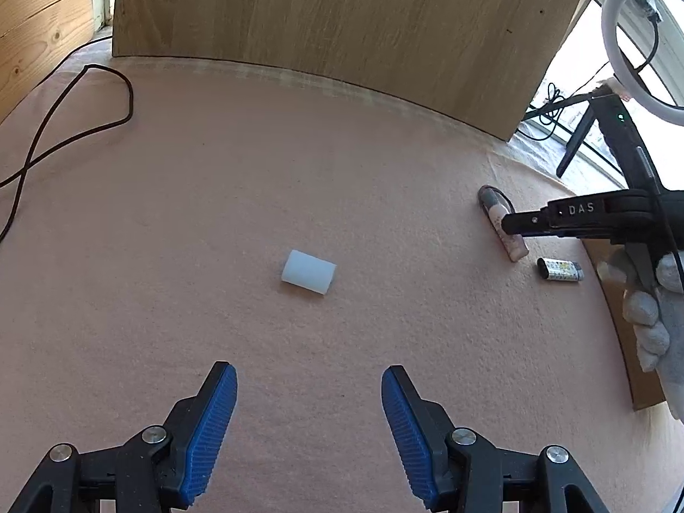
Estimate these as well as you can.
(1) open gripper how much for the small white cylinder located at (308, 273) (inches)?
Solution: 0.8 inches
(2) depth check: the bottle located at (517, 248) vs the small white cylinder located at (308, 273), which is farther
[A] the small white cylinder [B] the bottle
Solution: B
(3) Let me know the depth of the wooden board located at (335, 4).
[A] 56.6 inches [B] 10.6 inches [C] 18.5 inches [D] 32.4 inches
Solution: B
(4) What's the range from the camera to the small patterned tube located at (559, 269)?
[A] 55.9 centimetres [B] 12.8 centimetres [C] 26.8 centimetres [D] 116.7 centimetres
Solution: C
